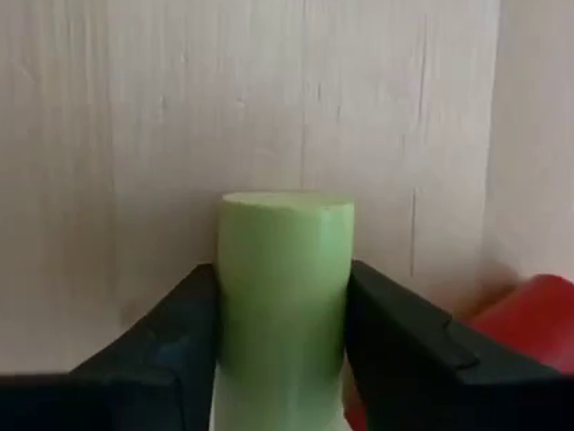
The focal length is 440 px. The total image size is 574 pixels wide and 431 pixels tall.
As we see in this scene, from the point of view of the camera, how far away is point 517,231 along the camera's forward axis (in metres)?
0.120

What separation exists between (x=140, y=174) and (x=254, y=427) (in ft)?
0.205

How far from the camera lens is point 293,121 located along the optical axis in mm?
108

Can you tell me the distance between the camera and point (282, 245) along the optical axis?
3.35 inches

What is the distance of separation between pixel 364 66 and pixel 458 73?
0.023 meters

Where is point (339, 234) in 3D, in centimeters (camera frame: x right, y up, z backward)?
(1.0, -0.4, -8.9)

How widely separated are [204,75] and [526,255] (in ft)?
0.305

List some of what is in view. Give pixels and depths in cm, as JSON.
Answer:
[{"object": "light green cylinder", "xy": [282, 314], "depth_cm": 8.7}]

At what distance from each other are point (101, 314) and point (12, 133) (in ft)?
0.163

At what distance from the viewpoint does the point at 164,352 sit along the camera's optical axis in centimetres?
6.3

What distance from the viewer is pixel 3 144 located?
9.9 centimetres

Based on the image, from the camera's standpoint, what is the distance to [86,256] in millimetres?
106

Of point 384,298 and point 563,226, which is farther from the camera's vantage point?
point 563,226

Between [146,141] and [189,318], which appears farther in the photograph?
[146,141]

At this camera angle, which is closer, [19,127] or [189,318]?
[189,318]

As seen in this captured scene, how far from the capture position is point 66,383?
3.3cm

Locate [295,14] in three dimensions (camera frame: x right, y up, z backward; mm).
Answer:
(2, 47, -104)

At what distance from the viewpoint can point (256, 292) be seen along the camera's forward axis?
87mm
